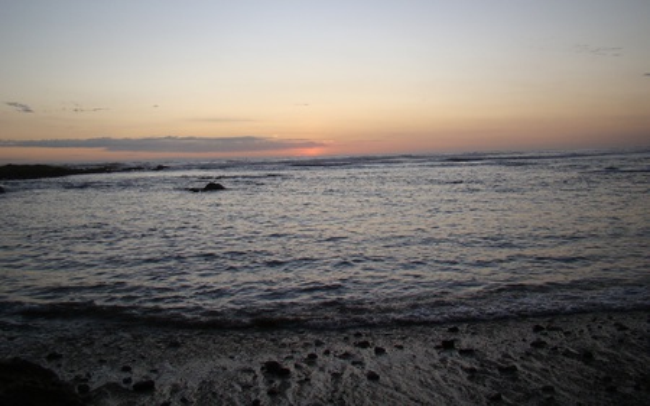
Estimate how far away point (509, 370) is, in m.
6.162
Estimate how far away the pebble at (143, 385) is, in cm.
578.9
